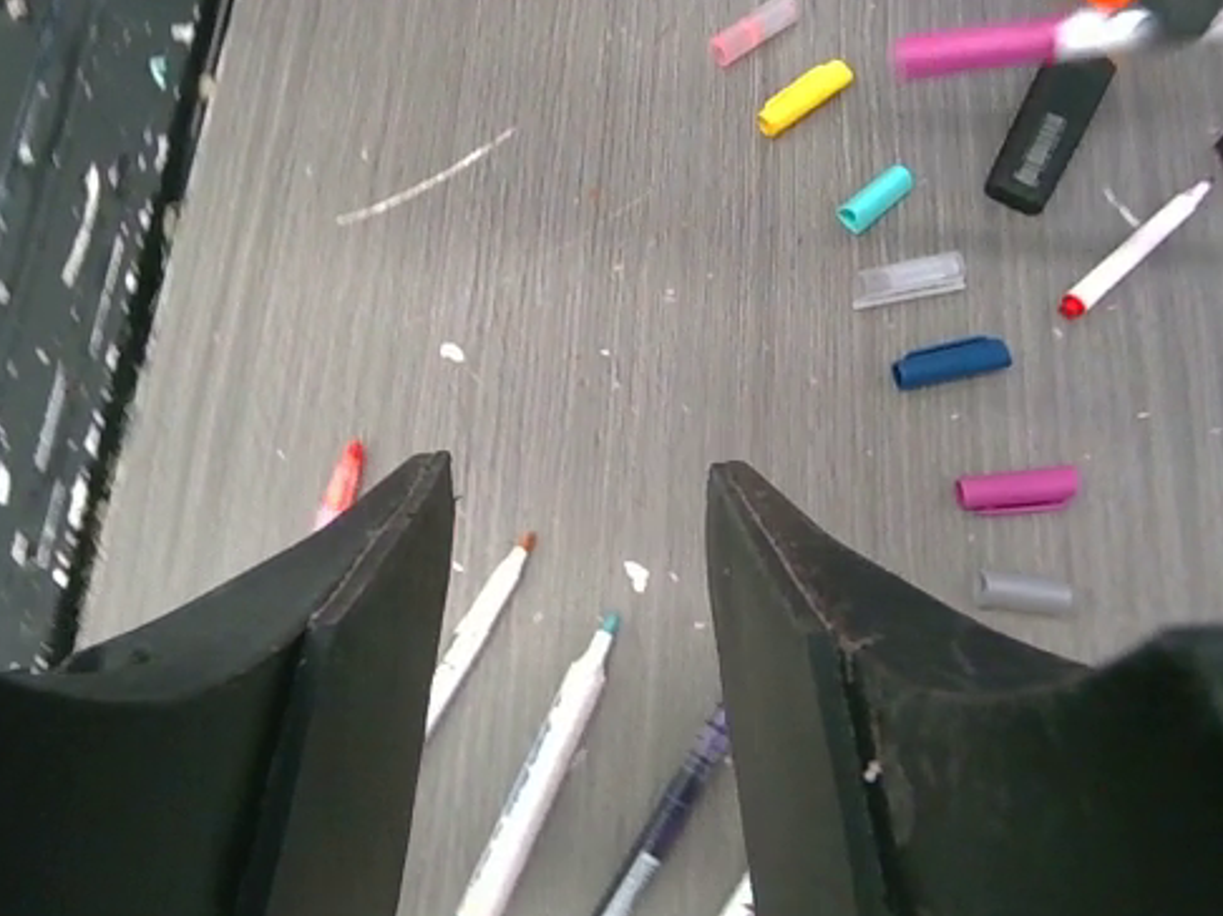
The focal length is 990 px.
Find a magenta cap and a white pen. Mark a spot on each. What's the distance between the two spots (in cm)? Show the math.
Magenta cap: at (1038, 489), depth: about 34.6 cm
White pen: at (1138, 247), depth: about 37.7 cm
Offset in the image plane: about 10.4 cm
Depth offset = 37.7 - 34.6 = 3.1 cm
Distance = sqrt(offset in the image plane^2 + depth offset^2) = sqrt(10.4^2 + 3.1^2) = 10.9 cm
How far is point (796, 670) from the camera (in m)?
0.09
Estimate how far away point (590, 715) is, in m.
0.33
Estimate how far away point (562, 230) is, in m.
0.39
